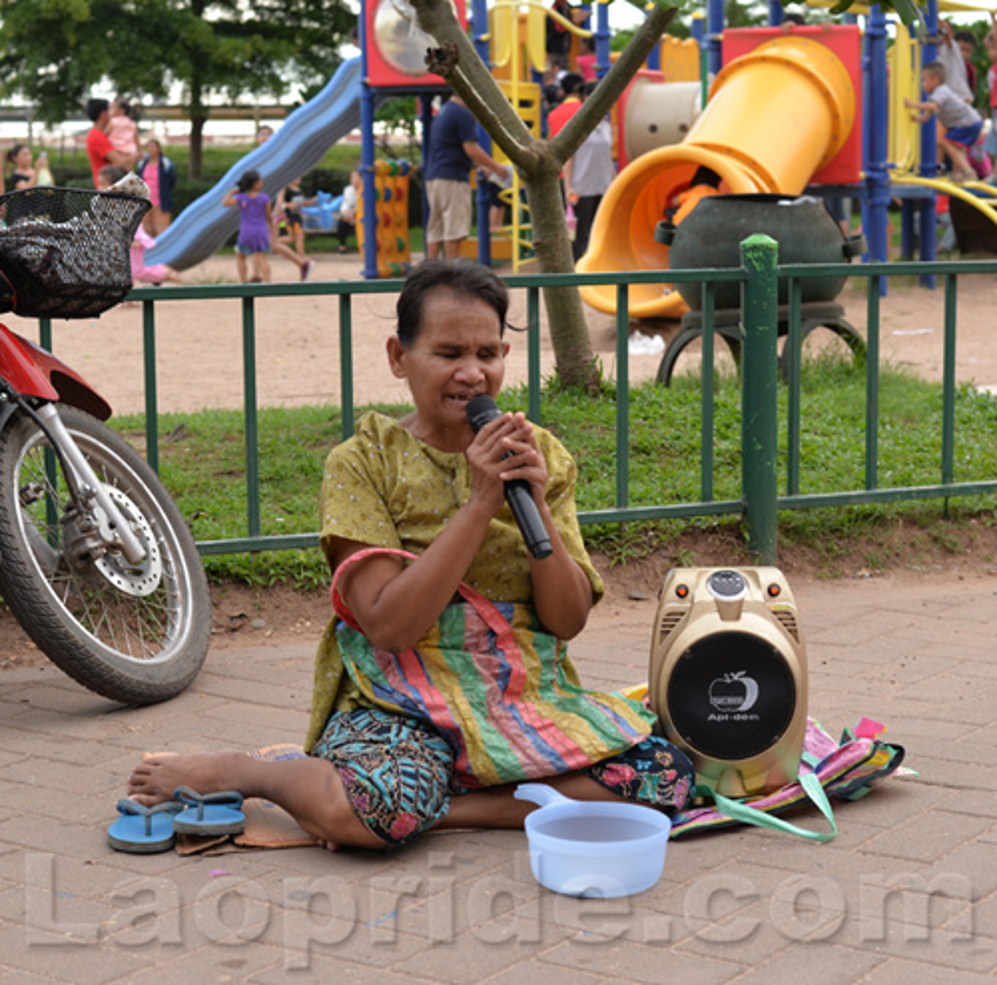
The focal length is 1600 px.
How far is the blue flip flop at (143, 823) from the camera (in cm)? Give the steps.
Edges: (107, 832), (175, 832)
True size: about 13.4 cm
Size in pixels = 175 - 107 = 68 px
Distance from the camera = focal length * true size / size in pixels = 1600 * 13.4 / 68 = 315.3 cm
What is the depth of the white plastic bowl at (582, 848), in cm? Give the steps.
Edges: (515, 798), (670, 832)
True size: about 28.4 cm
Size in pixels = sqrt((670 - 515)^2 + (832 - 798)^2) = 159 px
Distance from the camera = focal length * true size / size in pixels = 1600 * 28.4 / 159 = 285.8 cm
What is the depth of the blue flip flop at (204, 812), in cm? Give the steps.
Edges: (174, 817), (245, 822)
True size: about 14.0 cm
Size in pixels = sqrt((245 - 174)^2 + (822 - 817)^2) = 71 px
Distance from the camera = focal length * true size / size in pixels = 1600 * 14.0 / 71 = 315.5 cm
